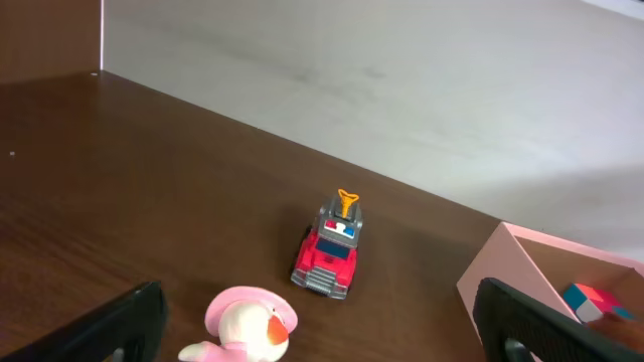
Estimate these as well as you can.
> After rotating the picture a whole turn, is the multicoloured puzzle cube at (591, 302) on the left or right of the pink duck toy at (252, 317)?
Right
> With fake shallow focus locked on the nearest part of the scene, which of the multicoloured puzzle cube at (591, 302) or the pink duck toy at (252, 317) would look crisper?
The pink duck toy
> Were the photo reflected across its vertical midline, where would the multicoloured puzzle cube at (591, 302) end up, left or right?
Left
